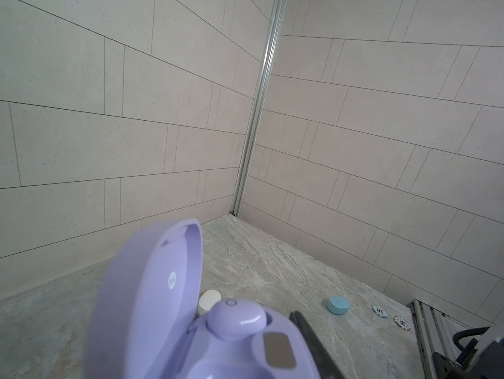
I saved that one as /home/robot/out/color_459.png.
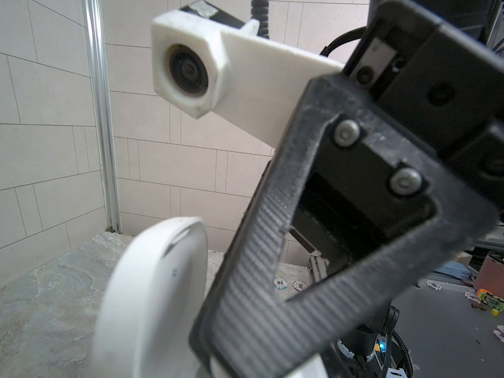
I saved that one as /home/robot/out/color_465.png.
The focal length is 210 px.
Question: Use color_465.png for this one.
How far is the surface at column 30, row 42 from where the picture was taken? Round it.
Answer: Around 50 centimetres

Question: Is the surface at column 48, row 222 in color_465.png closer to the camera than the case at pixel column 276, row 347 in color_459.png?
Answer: No

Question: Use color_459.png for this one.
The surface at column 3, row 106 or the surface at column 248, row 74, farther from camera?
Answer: The surface at column 248, row 74

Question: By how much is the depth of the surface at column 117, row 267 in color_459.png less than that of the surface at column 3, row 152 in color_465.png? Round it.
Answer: 41 centimetres

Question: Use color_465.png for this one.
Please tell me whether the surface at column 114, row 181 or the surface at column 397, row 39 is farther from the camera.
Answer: The surface at column 114, row 181

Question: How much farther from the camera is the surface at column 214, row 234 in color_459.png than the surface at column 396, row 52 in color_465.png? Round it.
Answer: 68 centimetres

